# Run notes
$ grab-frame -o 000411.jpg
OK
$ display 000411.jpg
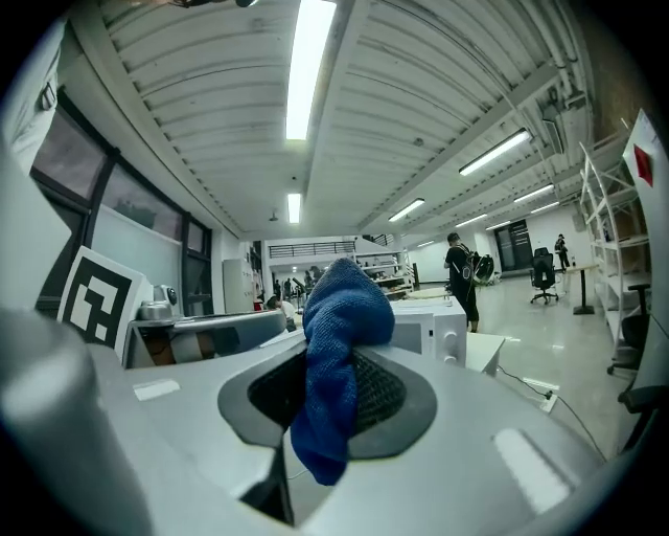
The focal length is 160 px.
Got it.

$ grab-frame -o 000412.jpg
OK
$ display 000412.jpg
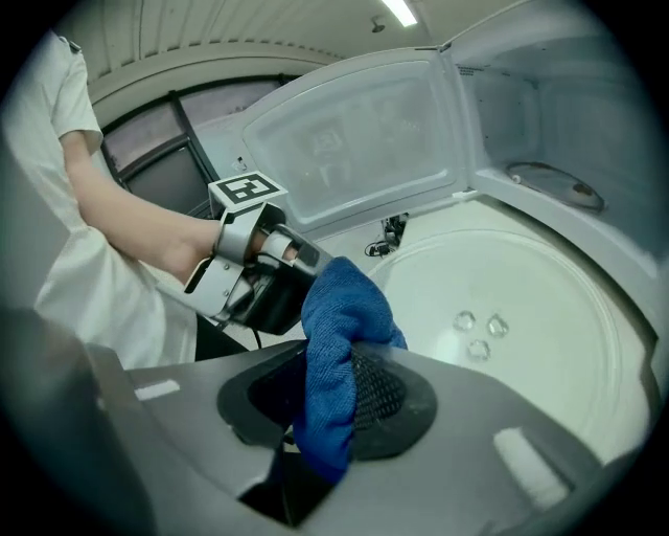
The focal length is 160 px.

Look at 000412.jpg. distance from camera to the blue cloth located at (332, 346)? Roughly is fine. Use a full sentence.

The blue cloth located at (332, 346) appears at a camera distance of 0.1 metres.

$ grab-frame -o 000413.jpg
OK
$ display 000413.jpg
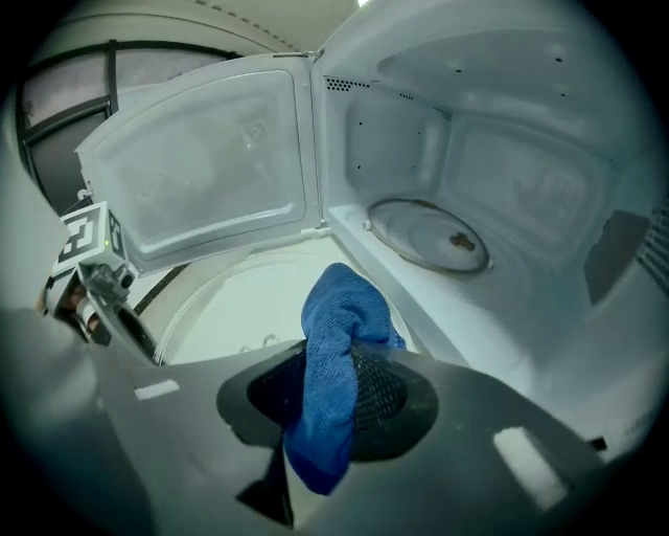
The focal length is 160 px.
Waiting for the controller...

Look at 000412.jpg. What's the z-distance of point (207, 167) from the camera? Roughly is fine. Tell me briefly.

The camera is separated from point (207, 167) by 1.3 metres.

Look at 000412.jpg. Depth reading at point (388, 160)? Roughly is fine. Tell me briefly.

The camera's distance to point (388, 160) comes out to 0.2 metres.

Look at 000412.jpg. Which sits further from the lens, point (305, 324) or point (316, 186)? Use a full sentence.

Of point (316, 186) and point (305, 324), the camera is farther from point (316, 186).

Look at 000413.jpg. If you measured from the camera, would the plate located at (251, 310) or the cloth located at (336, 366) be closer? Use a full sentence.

Of the plate located at (251, 310) and the cloth located at (336, 366), the shallower in depth is the cloth.

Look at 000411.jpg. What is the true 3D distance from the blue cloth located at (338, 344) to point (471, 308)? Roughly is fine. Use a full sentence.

The actual distance between the blue cloth located at (338, 344) and point (471, 308) is close to 2.3 metres.

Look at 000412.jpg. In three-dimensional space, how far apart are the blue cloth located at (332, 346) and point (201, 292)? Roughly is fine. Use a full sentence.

A string stretched from the blue cloth located at (332, 346) to point (201, 292) would measure 0.1 metres.

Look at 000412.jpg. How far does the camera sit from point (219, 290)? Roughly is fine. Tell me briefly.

Point (219, 290) has a depth from the camera of 0.1 metres.

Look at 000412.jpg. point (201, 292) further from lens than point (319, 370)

Yep.

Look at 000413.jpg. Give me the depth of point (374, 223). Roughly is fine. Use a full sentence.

Relative to the camera, point (374, 223) sits at a depth of 0.2 metres.

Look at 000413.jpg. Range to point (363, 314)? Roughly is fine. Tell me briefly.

The distance from the camera to point (363, 314) is 0.1 metres.

